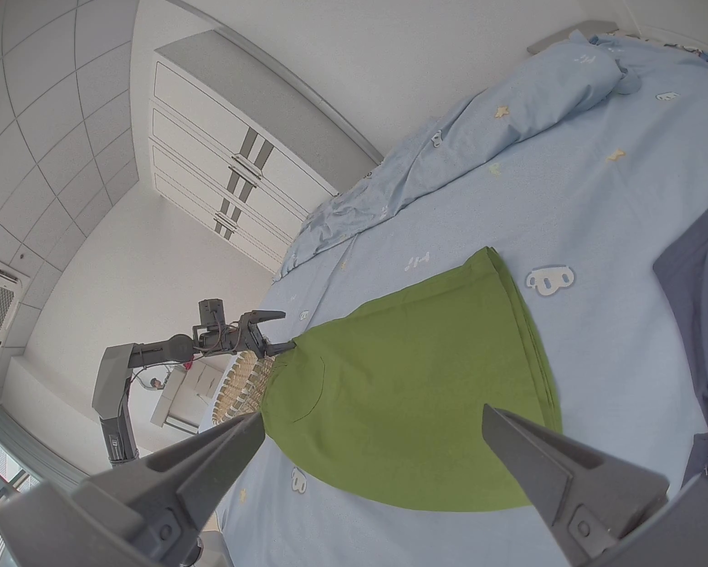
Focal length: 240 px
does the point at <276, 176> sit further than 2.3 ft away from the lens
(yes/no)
yes
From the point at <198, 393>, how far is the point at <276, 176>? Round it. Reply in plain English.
The direct distance between the point at <198, 393> and the point at <276, 176> works out to 10 ft.
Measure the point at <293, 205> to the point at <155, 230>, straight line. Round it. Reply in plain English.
The straight-line distance between the point at <293, 205> and the point at <155, 230> is 9 ft.
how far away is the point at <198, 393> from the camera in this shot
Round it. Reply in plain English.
By my estimate, the point at <198, 393> is 9 ft from the camera.
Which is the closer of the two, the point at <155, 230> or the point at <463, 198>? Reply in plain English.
Out of the point at <155, 230> and the point at <463, 198>, closest to the camera is the point at <463, 198>.
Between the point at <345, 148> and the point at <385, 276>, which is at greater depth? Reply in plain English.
Ranking the point at <345, 148> and the point at <385, 276> by depth, the farther comes out as the point at <345, 148>.
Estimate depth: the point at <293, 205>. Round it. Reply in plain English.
The point at <293, 205> is at a depth of 5 ft.
